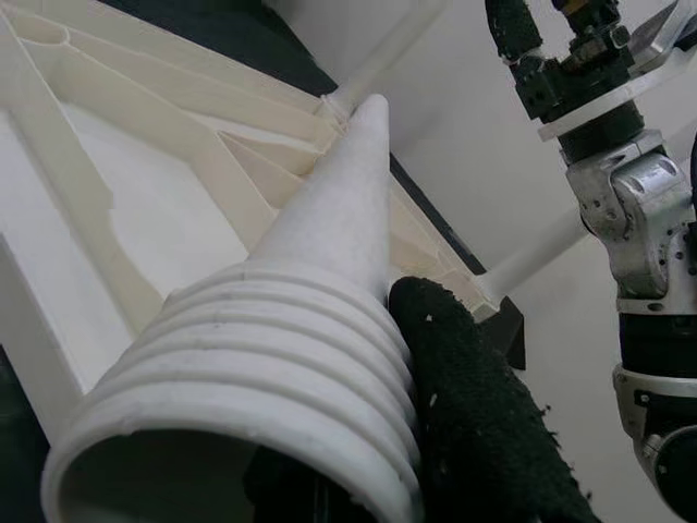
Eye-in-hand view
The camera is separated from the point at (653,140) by 26.0 centimeters.
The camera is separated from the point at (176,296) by 8.4 centimeters.
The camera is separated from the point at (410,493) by 6.5 centimeters.
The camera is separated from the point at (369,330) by 7.6 centimeters.
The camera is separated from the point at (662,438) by 27.8 centimeters.
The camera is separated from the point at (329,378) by 6.9 centimeters.
